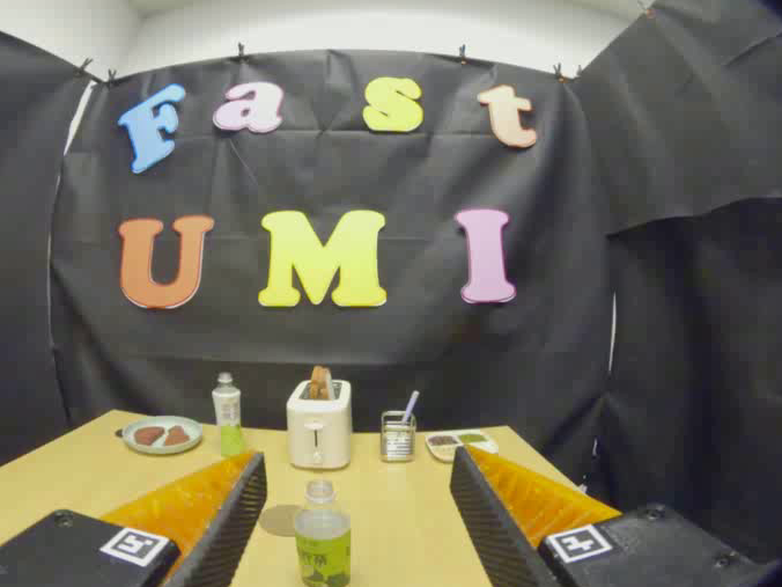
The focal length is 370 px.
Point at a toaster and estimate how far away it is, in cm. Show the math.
Pixel: (318, 423)
Edges: (287, 424), (351, 424)
Apparent size = 351 - 287 = 64 px
Actual size ≈ 12.9 cm
Depth = focal length × actual size / apparent size = 370 × 12.9 / 64 = 74.6 cm
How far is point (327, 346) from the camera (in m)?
1.001
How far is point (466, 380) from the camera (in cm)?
100.6
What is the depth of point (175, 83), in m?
1.017
